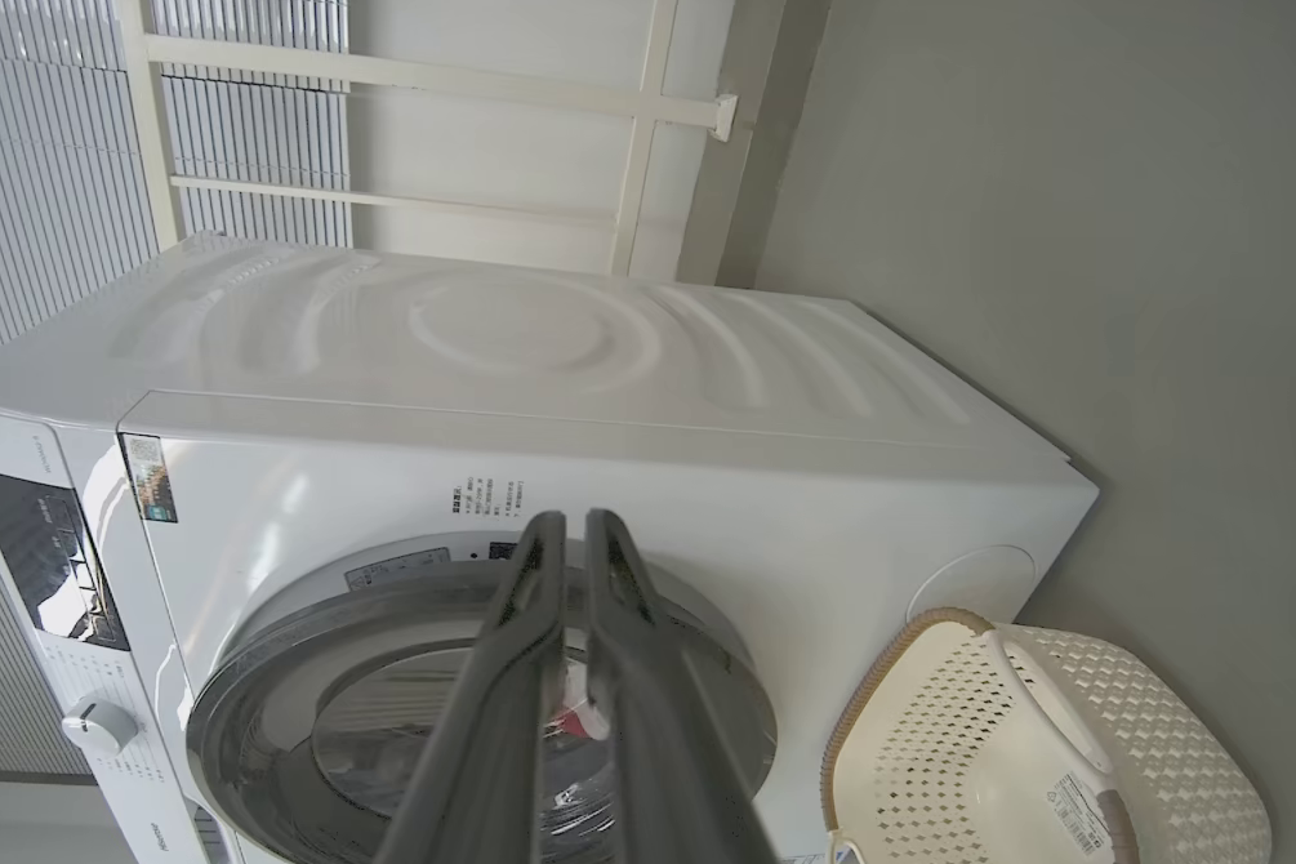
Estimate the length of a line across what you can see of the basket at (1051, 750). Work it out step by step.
True size ≈ 29.3 cm
Opposite edges: (827, 750), (1225, 750)
Apparent size = 1225 − 827 = 398 px
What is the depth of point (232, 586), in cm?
45.8
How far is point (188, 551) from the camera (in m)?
0.437
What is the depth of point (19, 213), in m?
1.234
